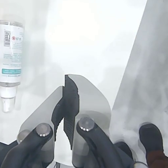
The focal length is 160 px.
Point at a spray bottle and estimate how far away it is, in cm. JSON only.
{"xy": [10, 54], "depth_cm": 23.4}
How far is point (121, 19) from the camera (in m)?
0.224
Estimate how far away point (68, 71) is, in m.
0.257
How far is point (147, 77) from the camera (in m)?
0.829
